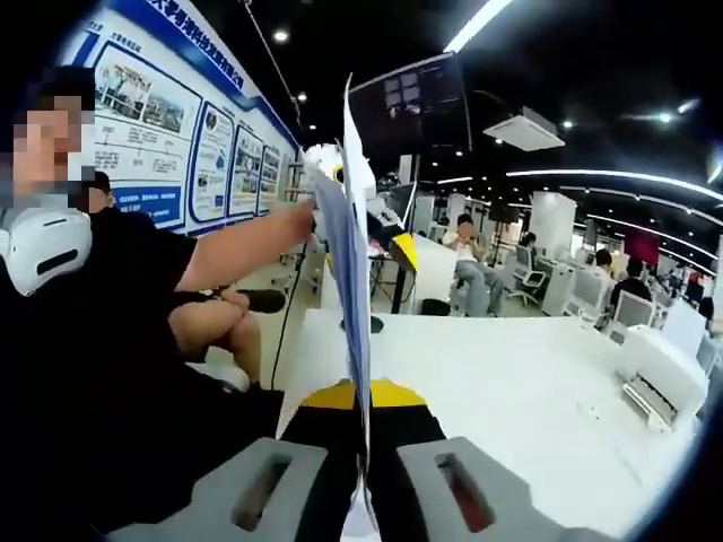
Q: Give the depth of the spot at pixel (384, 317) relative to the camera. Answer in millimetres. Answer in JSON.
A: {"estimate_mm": 638}
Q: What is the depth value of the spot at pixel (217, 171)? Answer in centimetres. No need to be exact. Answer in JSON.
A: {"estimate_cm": 184}
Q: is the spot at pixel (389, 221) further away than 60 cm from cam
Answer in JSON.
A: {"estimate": false}
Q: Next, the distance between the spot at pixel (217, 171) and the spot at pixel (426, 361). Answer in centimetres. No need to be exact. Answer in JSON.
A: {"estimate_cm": 238}
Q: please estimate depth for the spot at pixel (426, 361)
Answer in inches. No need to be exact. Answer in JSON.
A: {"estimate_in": 18}
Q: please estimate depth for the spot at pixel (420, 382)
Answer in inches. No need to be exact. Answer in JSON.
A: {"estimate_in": 15}
